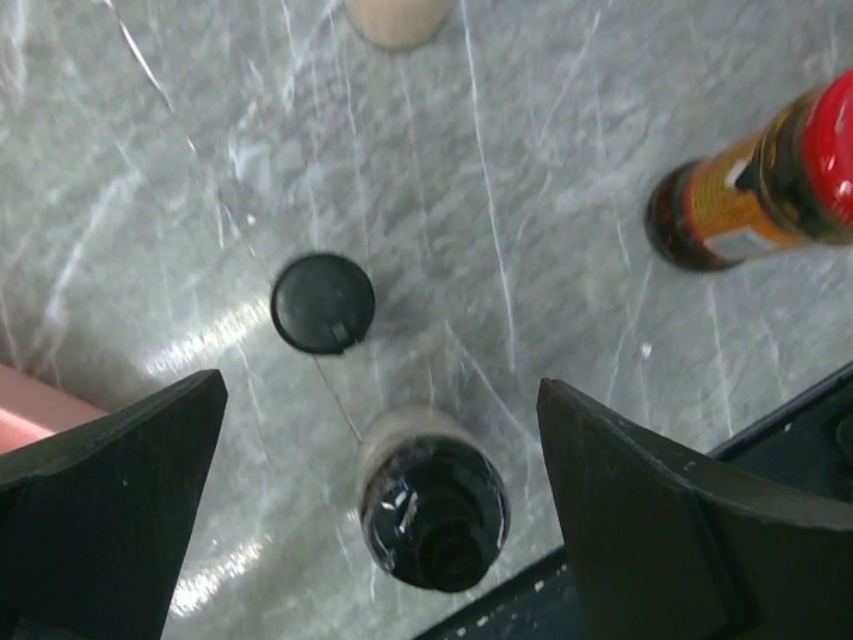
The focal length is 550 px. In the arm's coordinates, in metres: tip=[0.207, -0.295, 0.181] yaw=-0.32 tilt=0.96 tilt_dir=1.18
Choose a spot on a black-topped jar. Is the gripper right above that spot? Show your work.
Black-topped jar: pixel (430, 493)
Where the gripper would land: (363, 375)
Gap right in the image ~ 0.022 m
Gap up in the image ~ -0.040 m
Image right, in the arm's axes = (cos(yaw), sin(yaw)) = (cos(-0.32), sin(-0.32)) = (0.949, -0.315)
Image up, in the arm's axes = (-sin(yaw), cos(yaw)) = (0.315, 0.949)
Move = gap right * image right + gap up * image up = 0.022 * (0.949, -0.315) + (-0.040) * (0.315, 0.949) = (0.008, -0.045) m
New position = tip + move = (0.207, -0.295) + (0.008, -0.045) = (0.215, -0.340) m
Length of the move = sqrt(0.008**2 + (-0.045)**2) = 0.046 m
Lined up (within 0.02 m)? 0.046 >= 0.02, so no
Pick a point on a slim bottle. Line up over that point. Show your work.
Slim bottle: pixel (773, 192)
Where the gripper would land: (363, 375)
Gap right in the image ~ 0.165 m
Gap up in the image ~ 0.079 m
Image right, in the arm's axes = (cos(yaw), sin(yaw)) = (cos(-0.32), sin(-0.32)) = (0.949, -0.315)
Image up, in the arm's axes = (-sin(yaw), cos(yaw)) = (0.315, 0.949)
Move = gap right * image right + gap up * image up = 0.165 * (0.949, -0.315) + 0.079 * (0.315, 0.949) = (0.181, 0.023) m
New position = tip + move = (0.207, -0.295) + (0.181, 0.023) = (0.388, -0.272) m
Length of the move = sqrt(0.181**2 + 0.023**2) = 0.182 m
Lined up already (within 0.02 m)? 0.182 >= 0.02, so no
